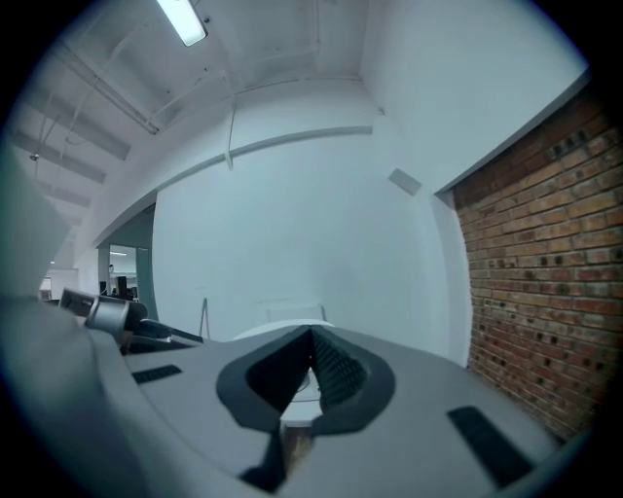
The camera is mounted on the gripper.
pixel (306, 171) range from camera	1.00 m
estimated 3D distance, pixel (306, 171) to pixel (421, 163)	0.80 m
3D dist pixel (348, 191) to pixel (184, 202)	1.41 m
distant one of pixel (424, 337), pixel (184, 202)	pixel (184, 202)
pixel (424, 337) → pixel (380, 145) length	1.48 m
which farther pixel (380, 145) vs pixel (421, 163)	pixel (380, 145)
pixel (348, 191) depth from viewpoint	0.96 m
